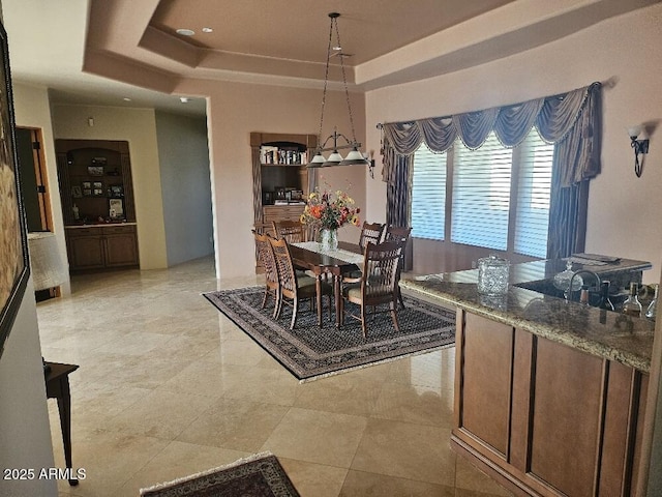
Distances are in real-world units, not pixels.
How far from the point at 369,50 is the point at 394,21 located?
1.17 m

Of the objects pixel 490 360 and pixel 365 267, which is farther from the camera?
pixel 365 267

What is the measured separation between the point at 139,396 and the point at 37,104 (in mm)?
4525

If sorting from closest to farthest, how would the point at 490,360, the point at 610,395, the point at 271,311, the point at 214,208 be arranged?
the point at 610,395 < the point at 490,360 < the point at 271,311 < the point at 214,208

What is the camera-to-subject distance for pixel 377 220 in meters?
7.87

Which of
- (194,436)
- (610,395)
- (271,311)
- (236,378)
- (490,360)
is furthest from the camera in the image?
(271,311)

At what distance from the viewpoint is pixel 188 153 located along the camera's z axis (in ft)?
29.0

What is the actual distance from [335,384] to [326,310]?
1.87 m

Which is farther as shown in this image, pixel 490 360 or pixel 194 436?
pixel 194 436

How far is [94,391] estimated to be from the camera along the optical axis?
3387 millimetres

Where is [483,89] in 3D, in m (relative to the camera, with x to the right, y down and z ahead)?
(1.97, -2.05, 5.72)

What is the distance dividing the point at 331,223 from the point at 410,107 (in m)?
2.94

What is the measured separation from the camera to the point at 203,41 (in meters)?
5.54

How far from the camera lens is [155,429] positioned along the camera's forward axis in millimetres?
2873

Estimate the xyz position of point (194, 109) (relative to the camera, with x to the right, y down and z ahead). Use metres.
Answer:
(-2.39, -2.45, 7.80)

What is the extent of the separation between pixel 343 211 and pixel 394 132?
8.79 feet

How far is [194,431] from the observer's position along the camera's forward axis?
2.85m

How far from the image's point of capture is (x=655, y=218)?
159 inches

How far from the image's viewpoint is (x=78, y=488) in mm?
2334

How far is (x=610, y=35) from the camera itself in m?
4.23

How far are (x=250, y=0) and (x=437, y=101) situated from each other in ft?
10.5

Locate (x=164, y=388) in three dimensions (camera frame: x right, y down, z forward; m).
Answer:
(-1.28, 1.08, 3.42)

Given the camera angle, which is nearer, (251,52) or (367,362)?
(367,362)
